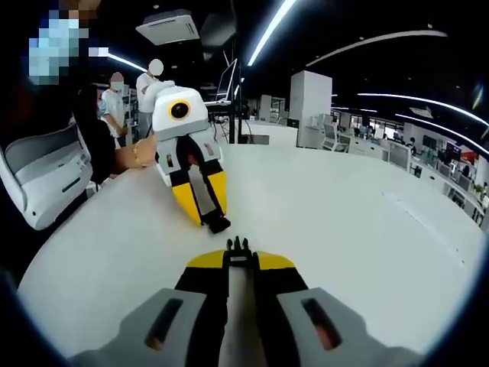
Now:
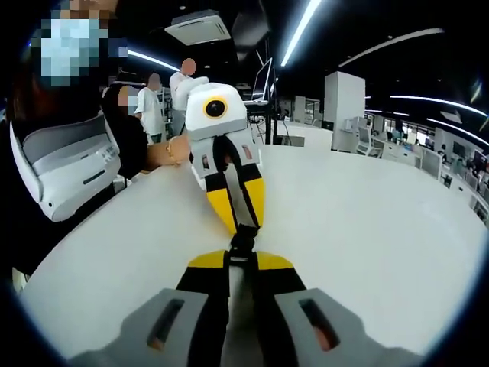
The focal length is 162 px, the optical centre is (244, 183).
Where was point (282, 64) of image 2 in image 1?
[248, 64]
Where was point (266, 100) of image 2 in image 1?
[229, 100]
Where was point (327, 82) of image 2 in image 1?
[293, 81]
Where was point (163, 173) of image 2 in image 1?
[130, 175]
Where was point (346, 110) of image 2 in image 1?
[312, 108]
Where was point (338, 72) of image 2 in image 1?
[305, 71]
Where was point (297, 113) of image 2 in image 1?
[263, 112]
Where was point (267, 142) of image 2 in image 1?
[231, 141]
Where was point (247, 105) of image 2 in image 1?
[209, 106]
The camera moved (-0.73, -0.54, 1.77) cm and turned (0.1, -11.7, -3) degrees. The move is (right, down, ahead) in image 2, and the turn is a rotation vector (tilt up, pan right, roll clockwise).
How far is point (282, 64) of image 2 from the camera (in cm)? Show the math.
Match in image 1: (248, 64)
Lens distortion: too large to triangulate
Depth by eye ≈ 378.9 cm
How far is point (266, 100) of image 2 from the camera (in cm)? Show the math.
Match in image 1: (229, 100)
Lens distortion: too large to triangulate
Depth by eye ≈ 72.6 cm
